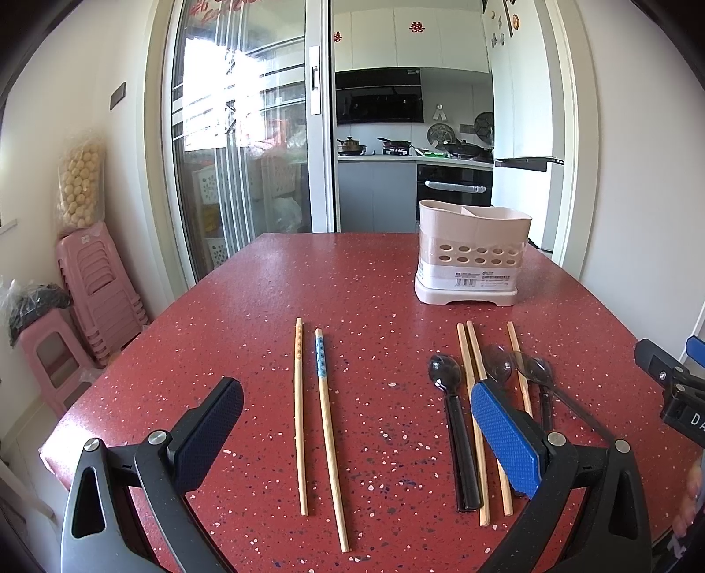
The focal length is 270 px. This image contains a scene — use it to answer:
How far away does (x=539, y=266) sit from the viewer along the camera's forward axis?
1.585 ft

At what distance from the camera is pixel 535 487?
48 mm

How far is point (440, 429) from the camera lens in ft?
0.631

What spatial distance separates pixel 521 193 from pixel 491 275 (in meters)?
0.759

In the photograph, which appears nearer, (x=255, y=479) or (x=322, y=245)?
(x=255, y=479)

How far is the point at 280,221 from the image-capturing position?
0.862 meters

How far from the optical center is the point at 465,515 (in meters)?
0.126

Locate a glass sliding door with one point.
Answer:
(238, 154)

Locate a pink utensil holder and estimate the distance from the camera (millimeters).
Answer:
(473, 258), 325 millimeters

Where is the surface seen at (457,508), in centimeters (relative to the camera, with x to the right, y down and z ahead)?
(6.7, 13.6, 13.0)

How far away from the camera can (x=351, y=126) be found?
219.0 centimetres

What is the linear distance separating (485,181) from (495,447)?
2.101 meters

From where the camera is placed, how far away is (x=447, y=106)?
73.67 inches

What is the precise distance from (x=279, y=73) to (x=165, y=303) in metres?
1.067

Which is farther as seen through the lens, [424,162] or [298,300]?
[424,162]

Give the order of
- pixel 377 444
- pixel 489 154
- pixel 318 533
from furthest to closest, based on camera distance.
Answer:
pixel 489 154
pixel 377 444
pixel 318 533

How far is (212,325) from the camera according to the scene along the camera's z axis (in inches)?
13.13

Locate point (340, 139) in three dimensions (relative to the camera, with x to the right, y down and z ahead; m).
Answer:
(-0.145, -1.547, 2.267)

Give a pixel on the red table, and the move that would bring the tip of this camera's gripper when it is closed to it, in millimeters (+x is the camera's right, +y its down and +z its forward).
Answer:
[353,287], offset (-4, -56, 288)

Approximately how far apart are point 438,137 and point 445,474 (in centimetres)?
256.3
